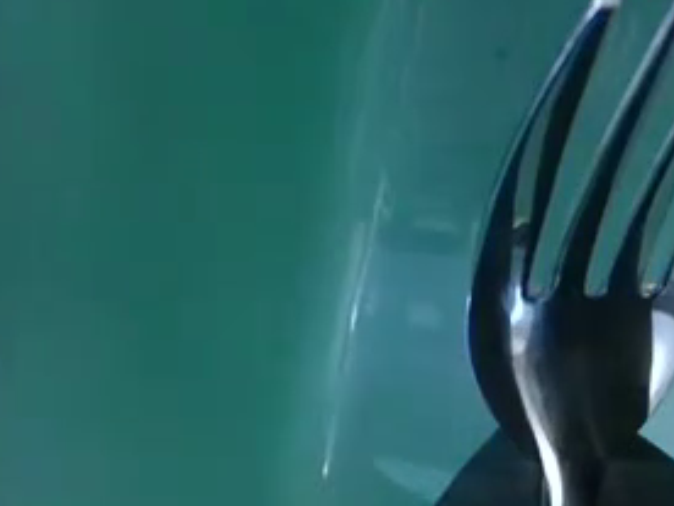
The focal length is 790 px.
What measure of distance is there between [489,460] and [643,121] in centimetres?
6.8

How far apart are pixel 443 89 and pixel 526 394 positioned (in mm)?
65

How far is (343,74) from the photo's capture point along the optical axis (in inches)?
5.61

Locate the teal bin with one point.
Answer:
(152, 238)

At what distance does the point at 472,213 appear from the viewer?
0.472 feet

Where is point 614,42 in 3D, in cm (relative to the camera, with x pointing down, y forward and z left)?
(-3.5, 12.8, -4.6)

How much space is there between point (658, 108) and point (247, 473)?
0.10 metres

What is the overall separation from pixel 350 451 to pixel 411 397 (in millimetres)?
19

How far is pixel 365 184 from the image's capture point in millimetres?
149

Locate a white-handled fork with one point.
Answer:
(619,336)

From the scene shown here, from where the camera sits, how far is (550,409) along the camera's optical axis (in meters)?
0.09

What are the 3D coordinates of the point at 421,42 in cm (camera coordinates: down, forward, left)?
(-3.6, 13.9, -1.5)

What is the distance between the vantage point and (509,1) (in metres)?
0.13

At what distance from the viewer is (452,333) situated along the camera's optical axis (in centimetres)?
15.2

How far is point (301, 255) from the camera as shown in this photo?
0.15 meters

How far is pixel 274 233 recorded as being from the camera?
0.15 m
